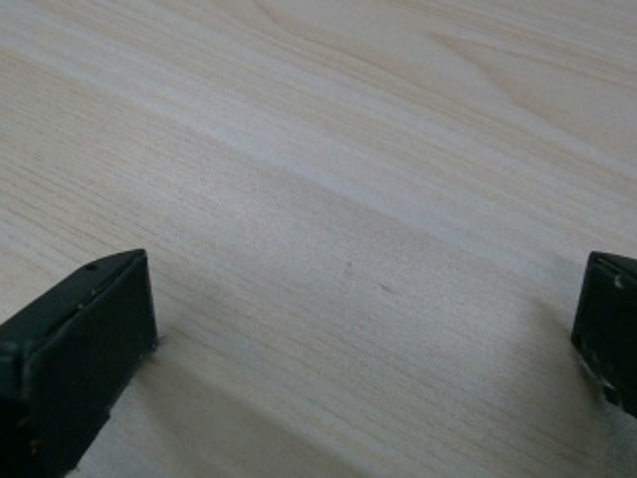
Looking through the camera, the spot at (213, 138) is about one hundred twenty-five millimetres away.
Looking through the camera, the spot at (235, 52) is about one hundred forty-one millimetres away.
Looking through the camera, the spot at (66, 24) is about one hundred forty-eight millimetres away.
Looking through the camera, the spot at (385, 293) is about one hundred four millimetres away.
